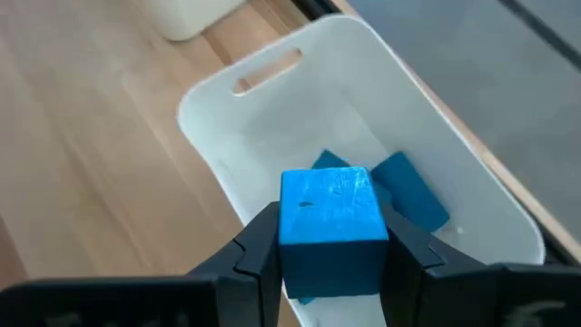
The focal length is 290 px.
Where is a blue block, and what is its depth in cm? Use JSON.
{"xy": [331, 225], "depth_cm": 8.1}
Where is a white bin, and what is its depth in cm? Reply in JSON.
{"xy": [346, 104], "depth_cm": 26.6}
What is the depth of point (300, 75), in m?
0.234
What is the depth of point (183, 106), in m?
0.179
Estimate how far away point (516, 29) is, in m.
1.397
